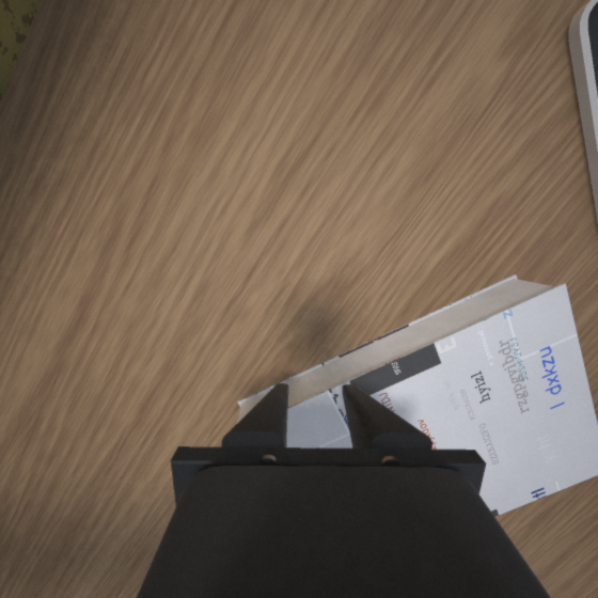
Estimate, in the real 3D scene, the distance from the book @ (470, 390) to the spot at pixel (475, 114). No need to be exact.
Answer: 139 mm
The spot at pixel (261, 163) to the spot at pixel (175, 126), how far? No need to be exact.
Answer: 43 mm
Which is the far one, the spot at pixel (568, 510) or the book @ (470, 390)?
Answer: the spot at pixel (568, 510)
Checking: how far is the spot at pixel (461, 145) from my camera right now? No need to be exact.
Answer: 137 mm
Give an estimate of the distance between the spot at pixel (15, 198) and the spot at pixel (568, 510). No need to be exact.
Answer: 405 mm
Can you measure the spot at pixel (83, 286) to the spot at pixel (461, 145)? No need to be exact.
Answer: 212 mm
distance from camera to the spot at pixel (15, 198)? No need to be exact.
Answer: 133 mm
From where this photo was taken, how far away is the spot at pixel (261, 163)? No need to be exact.
Answer: 135 mm
